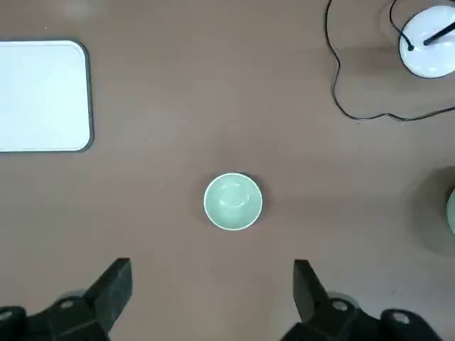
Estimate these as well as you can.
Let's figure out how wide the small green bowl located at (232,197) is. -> 12cm
